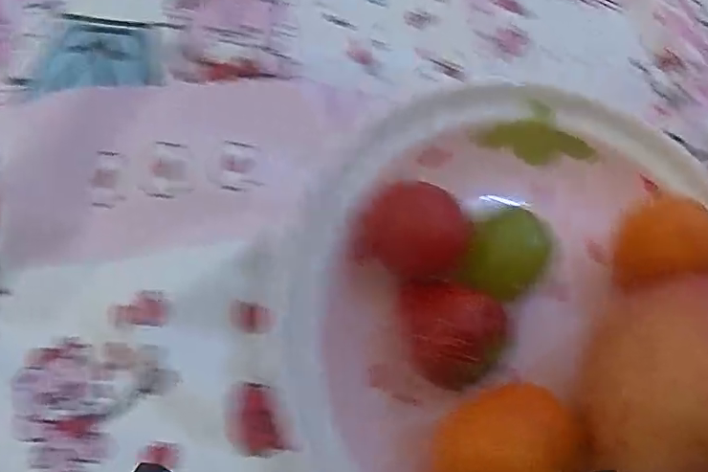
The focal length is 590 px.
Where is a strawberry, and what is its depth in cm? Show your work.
Pixel: (454, 328)
Opposite edges: (453, 283), (453, 389)
Size in pixels = 389 - 283 = 106 px
True size ≈ 3.1 cm
Distance = focal length * true size / size in pixels = 590 * 3.1 / 106 = 17.3 cm
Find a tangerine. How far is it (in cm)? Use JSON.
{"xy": [507, 454], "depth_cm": 14.7}
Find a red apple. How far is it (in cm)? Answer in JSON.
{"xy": [698, 375], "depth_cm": 13.3}
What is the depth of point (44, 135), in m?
0.170
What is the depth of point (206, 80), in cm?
18.5
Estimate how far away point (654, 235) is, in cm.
18.5
